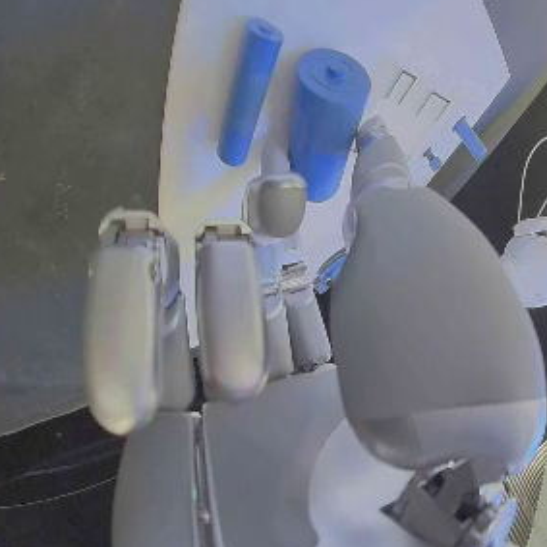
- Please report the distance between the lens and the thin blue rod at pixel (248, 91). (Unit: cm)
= 8.7
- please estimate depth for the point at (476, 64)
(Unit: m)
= 0.154
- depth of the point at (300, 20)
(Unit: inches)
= 3.3
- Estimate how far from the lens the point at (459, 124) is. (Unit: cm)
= 20.8
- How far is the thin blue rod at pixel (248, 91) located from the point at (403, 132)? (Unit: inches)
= 5.0
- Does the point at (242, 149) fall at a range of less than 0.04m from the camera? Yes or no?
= no
